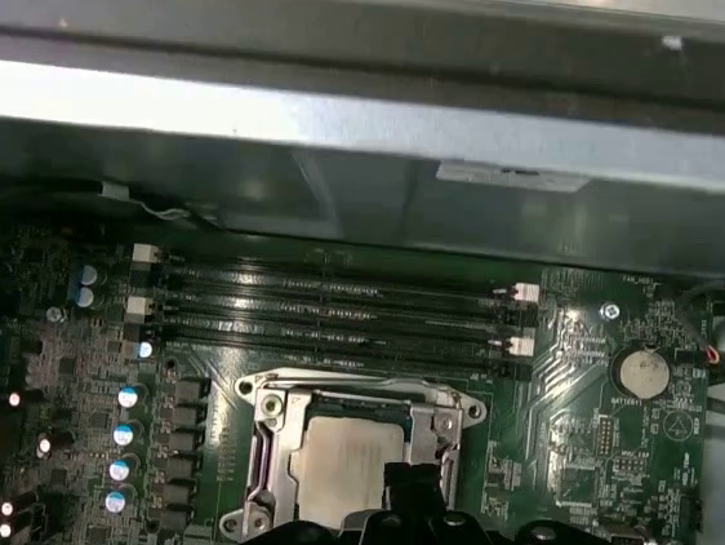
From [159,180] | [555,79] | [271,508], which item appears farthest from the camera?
[271,508]

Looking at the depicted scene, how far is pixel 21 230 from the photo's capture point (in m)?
0.22

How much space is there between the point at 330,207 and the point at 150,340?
0.10 m

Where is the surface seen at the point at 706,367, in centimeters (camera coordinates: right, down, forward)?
(14.3, 3.9, 20.5)

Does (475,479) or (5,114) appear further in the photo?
(475,479)

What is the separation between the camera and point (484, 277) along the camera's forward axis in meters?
0.21

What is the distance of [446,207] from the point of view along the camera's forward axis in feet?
0.46

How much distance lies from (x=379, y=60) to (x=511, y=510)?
0.638 ft

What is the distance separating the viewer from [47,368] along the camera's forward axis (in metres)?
0.21

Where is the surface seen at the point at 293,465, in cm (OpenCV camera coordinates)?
(-2.7, 7.6, 20.0)

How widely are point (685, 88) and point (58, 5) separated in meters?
0.08

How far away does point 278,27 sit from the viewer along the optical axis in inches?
2.53

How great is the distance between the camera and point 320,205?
0.525ft

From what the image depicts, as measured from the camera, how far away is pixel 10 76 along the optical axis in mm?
66

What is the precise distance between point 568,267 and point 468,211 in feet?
0.27

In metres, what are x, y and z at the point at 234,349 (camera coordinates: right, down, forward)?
(-0.052, 0.032, 0.211)

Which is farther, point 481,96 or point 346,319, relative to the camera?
point 346,319

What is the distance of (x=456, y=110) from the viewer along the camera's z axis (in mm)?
64

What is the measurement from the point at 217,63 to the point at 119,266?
17.3cm

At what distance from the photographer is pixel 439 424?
20.0 centimetres

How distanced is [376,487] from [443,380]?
0.05 metres

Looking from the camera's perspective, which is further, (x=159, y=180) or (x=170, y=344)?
(x=170, y=344)

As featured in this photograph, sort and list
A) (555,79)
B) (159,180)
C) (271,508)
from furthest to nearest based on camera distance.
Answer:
(271,508), (159,180), (555,79)
